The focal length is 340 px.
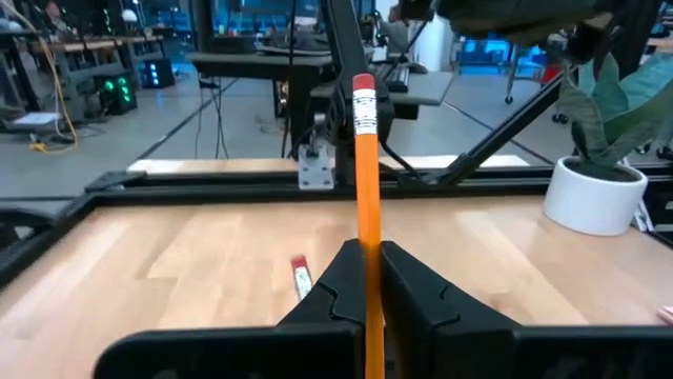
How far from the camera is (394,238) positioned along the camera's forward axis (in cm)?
40.5

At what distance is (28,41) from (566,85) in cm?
444.7

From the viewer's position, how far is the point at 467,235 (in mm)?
412

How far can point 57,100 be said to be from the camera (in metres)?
3.37

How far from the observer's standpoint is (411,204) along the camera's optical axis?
479 millimetres

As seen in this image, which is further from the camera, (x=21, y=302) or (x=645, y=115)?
(x=645, y=115)

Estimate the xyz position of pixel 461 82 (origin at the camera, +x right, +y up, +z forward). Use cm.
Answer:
(188.1, 170.5, 524.3)

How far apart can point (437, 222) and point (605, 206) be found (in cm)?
19.4

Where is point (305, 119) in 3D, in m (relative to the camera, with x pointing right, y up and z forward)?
(-0.098, 0.213, 0.989)

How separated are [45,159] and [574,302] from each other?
3569 mm

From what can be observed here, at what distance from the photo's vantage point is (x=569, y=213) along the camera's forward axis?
42.6cm

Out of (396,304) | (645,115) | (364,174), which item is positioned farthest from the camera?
(645,115)

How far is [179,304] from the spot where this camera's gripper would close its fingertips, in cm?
26.0

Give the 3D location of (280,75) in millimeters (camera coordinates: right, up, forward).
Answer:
(-166, 330, 955)

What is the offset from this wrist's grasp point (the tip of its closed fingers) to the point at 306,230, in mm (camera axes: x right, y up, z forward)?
(-50, -26, 306)

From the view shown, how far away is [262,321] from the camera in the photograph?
28.8 centimetres

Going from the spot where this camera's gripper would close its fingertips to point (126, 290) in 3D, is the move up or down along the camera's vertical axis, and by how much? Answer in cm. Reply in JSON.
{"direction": "down", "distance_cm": 7.2}

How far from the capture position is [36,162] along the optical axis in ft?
8.80

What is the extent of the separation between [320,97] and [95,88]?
3.94 meters

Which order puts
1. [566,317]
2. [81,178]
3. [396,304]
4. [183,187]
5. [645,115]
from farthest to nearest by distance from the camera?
[81,178] > [183,187] > [645,115] > [566,317] > [396,304]

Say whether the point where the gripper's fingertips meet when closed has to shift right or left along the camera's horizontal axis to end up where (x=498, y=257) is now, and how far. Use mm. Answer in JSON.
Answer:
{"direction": "right", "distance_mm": 166}

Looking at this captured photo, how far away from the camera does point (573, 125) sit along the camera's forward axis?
41.7cm

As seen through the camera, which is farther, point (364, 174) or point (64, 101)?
point (64, 101)

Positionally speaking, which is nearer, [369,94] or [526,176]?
[369,94]

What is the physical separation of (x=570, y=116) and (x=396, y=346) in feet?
1.43

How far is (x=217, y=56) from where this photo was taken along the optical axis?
38.95 inches

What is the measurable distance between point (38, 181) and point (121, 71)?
217.4 centimetres
